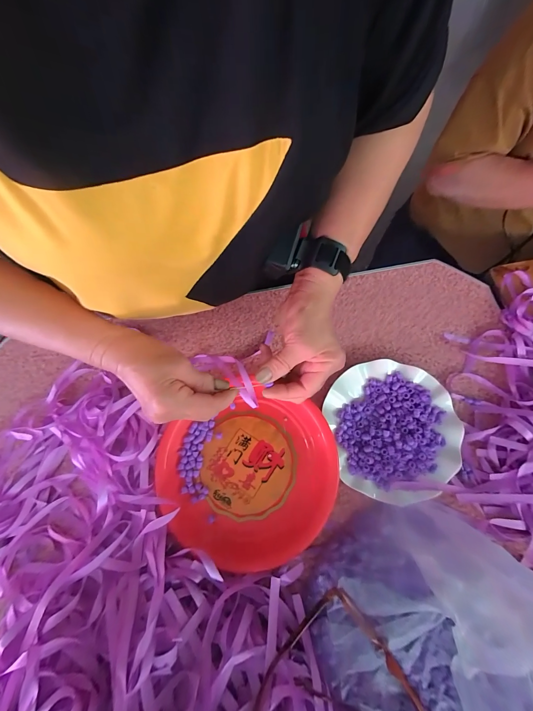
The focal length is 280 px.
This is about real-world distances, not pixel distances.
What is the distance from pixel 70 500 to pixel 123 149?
409 millimetres

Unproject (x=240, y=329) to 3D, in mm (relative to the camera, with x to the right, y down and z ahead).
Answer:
(-42, -42, 459)

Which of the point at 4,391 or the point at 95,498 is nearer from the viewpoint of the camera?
the point at 95,498

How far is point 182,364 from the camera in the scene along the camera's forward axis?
275 millimetres

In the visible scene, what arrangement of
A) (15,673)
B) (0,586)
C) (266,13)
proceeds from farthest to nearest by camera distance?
1. (0,586)
2. (15,673)
3. (266,13)

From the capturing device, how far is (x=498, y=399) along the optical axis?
0.415 metres

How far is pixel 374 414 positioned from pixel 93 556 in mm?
388

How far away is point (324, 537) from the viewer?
0.361 m

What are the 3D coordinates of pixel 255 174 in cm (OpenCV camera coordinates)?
(-0.7, -11.9, 18.7)

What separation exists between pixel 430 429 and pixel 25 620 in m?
0.505

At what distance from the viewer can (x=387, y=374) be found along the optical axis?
0.422 metres

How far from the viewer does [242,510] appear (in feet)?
1.211

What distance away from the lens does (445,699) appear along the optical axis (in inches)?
10.74

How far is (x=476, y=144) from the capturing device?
1.557ft

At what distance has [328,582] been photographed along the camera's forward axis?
31.5 centimetres

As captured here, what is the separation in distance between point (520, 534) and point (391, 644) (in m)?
0.219

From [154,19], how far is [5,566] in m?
0.512

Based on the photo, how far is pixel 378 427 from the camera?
0.391 meters

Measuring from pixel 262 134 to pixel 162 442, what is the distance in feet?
1.165

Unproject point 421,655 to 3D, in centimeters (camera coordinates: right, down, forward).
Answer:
(15.8, 30.5, 28.8)

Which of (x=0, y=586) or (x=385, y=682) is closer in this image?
(x=385, y=682)

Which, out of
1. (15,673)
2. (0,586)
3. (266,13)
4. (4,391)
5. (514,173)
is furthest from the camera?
(514,173)

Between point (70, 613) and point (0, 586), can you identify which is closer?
point (70, 613)
